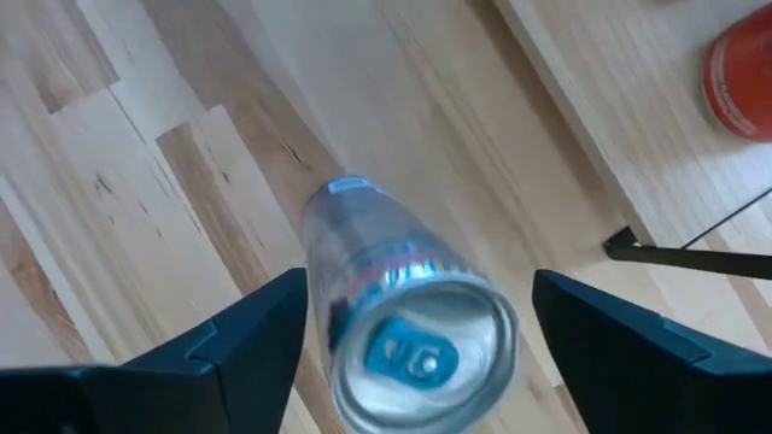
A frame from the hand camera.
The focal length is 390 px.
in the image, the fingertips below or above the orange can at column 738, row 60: Below
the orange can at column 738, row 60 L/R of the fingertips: Right
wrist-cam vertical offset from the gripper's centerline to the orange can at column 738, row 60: Up by 6.1 centimetres
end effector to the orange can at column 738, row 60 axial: 9.6 centimetres
